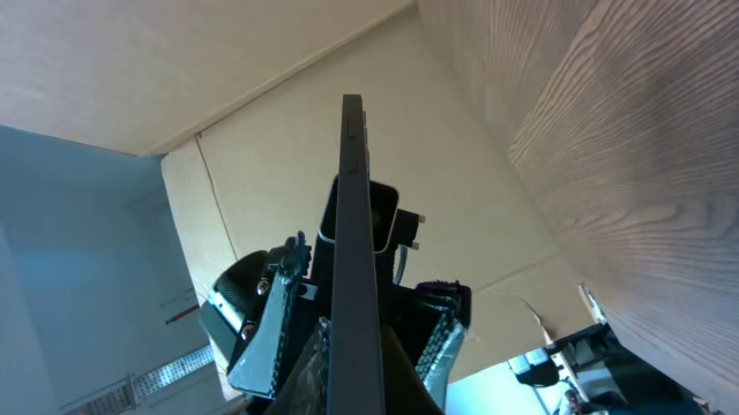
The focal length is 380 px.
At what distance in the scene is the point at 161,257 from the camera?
2461 millimetres

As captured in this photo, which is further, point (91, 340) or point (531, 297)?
point (91, 340)

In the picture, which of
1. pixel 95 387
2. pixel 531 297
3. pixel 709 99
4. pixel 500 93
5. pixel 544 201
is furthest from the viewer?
pixel 95 387

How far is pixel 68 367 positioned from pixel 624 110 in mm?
2463

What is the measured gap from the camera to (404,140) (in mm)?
848

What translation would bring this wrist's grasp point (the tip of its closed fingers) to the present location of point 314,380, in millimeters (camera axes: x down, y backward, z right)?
(-4, 30, -9)

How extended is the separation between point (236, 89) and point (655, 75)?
756mm

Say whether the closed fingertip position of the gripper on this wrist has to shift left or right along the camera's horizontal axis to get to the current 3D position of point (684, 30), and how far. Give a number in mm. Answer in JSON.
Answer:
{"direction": "right", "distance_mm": 182}

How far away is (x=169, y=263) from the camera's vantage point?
2486mm

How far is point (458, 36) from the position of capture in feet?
2.097

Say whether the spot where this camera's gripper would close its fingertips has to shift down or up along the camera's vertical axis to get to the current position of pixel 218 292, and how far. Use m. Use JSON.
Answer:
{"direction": "down", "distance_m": 0.027}

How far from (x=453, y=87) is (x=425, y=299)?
737mm

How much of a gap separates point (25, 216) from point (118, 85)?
1.837 meters

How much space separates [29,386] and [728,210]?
2.467 meters

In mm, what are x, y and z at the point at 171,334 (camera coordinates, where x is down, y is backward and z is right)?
(809, -2328, -1218)

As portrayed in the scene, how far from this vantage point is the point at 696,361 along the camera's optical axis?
43.4cm

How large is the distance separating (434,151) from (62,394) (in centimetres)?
215.7

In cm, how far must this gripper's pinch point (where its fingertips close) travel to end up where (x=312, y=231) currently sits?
75.5

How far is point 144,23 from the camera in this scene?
56.7 cm

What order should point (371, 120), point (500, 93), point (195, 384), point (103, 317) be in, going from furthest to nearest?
1. point (195, 384)
2. point (103, 317)
3. point (371, 120)
4. point (500, 93)

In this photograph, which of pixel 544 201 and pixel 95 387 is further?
pixel 95 387

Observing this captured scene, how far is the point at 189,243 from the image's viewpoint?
89.0cm

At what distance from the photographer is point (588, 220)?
52.5 cm

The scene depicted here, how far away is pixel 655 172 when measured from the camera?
310mm

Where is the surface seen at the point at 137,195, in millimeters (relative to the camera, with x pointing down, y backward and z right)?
(-69, -2460, -1507)

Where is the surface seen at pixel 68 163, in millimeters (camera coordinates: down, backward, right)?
(-246, -2133, -1711)

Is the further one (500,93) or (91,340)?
(91,340)
